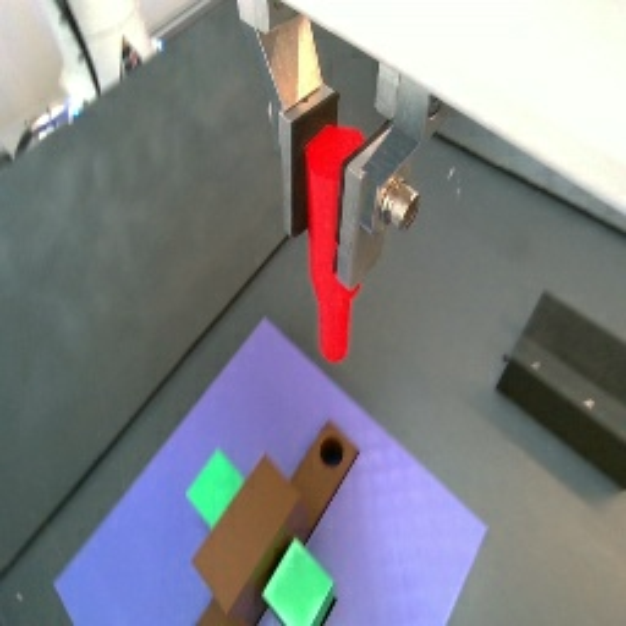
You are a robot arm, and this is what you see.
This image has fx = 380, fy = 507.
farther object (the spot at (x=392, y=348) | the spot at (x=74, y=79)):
the spot at (x=74, y=79)
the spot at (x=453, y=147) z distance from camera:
21.5 inches
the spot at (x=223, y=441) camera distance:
12.7 inches
